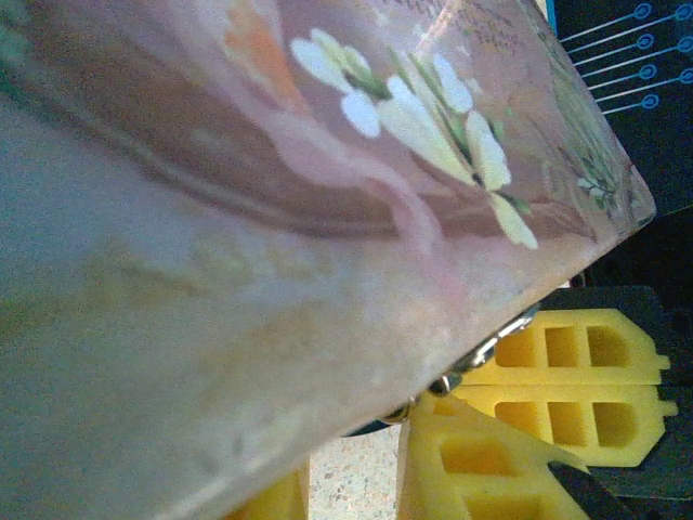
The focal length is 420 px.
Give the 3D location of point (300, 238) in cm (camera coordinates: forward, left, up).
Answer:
(5.4, 0.6, 0.3)

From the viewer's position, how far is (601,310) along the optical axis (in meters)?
0.11

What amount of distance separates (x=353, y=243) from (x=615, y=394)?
8.6 cm

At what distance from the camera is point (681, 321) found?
112 mm

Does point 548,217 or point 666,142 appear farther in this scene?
point 666,142

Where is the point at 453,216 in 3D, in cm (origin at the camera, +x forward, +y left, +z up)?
(7.4, -1.9, 0.8)

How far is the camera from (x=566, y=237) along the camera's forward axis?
0.309 ft

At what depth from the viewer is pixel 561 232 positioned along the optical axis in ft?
0.31

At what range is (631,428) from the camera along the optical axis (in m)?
0.10

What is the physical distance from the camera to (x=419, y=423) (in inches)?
2.84

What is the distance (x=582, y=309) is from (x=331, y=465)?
157mm

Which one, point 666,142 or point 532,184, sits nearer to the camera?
point 532,184

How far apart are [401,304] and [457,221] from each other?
2.1 centimetres

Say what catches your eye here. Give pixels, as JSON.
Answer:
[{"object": "tin", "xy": [272, 216]}, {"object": "hasp", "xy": [482, 352]}]

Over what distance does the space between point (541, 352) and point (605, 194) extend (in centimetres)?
4.8

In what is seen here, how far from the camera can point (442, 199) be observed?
73 mm

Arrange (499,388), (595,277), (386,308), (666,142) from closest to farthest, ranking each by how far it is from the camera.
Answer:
1. (386,308)
2. (499,388)
3. (595,277)
4. (666,142)

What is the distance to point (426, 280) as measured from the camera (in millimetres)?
67
